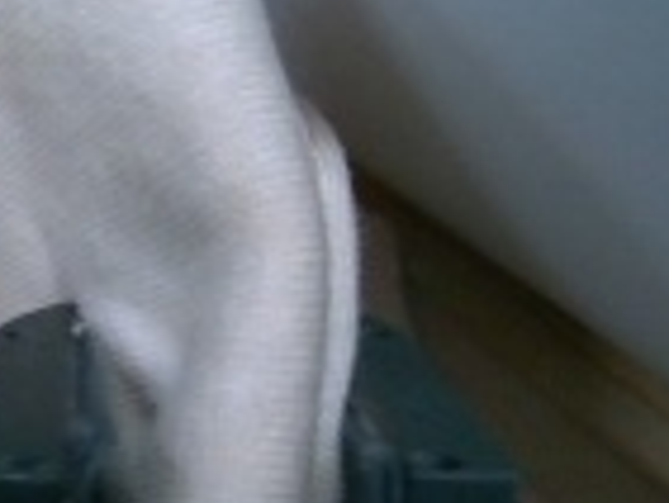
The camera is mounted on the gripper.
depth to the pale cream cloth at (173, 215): 8.8cm
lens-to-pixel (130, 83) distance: 8.7cm
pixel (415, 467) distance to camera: 7.5cm
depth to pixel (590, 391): 13.0cm
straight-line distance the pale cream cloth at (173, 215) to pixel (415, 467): 3.0cm
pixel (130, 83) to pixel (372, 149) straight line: 4.7cm
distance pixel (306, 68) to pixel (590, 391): 5.1cm
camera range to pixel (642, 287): 11.3cm
